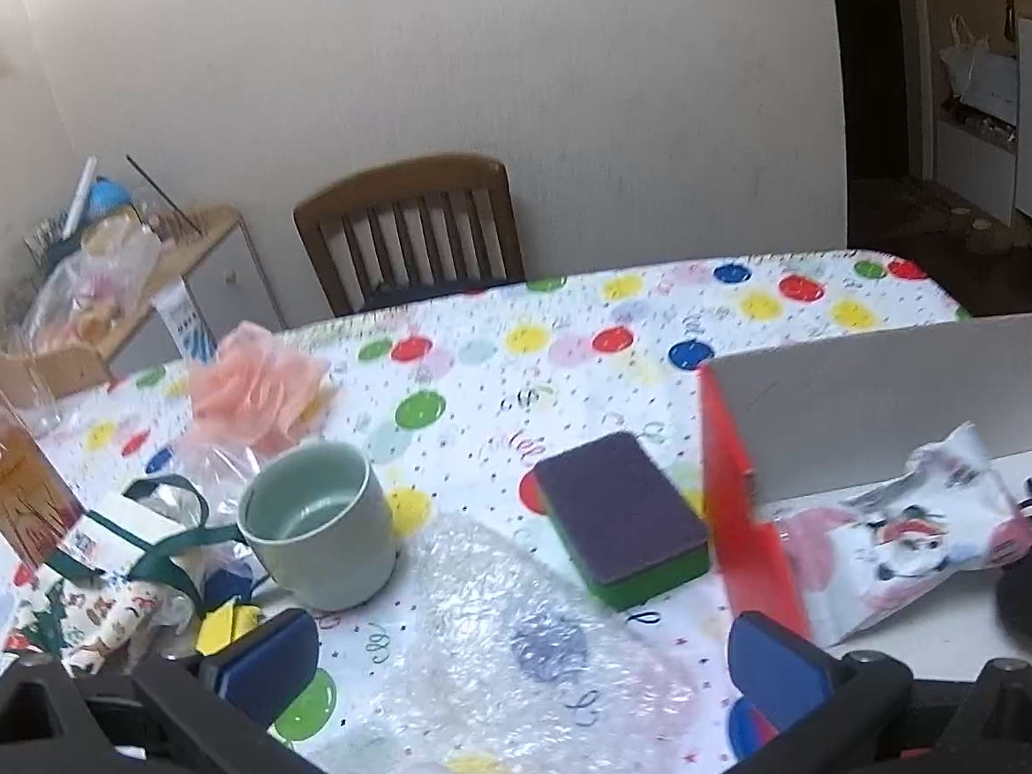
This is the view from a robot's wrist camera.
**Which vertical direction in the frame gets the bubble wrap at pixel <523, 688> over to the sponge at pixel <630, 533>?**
up

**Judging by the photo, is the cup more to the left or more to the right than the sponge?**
left

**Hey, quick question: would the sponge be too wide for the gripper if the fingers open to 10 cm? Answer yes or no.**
no

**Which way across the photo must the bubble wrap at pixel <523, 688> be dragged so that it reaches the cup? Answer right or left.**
left

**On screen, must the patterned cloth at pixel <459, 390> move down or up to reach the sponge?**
down

